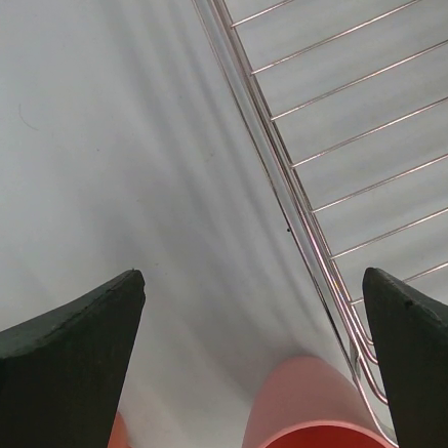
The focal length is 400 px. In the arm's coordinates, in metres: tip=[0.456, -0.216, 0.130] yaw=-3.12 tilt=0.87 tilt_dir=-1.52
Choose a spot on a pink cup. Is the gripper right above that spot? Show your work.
Pink cup: pixel (309, 424)
Going straight down, the gripper lands at: (259, 255)
Offset right in the image ≈ 0.023 m
Offset up in the image ≈ -0.060 m
Image right, in the arm's axes = (cos(yaw), sin(yaw)) = (cos(-3.12), sin(-3.12)) = (-1.000, -0.022)
Image up, in the arm's axes = (-sin(yaw), cos(yaw)) = (0.022, -1.000)
Move = offset right × image right + offset up × image up = 0.023 × (-1.000, -0.022) + (-0.060) × (0.022, -1.000) = (-0.024, 0.059) m
Goal = tip + move = (0.456, -0.216) + (-0.024, 0.059) = (0.432, -0.157) m
Length of the move = √((-0.024)² + 0.059²) = 0.064 m
Lined up (within 0.02 m)? 0.064 ≥ 0.02, so no
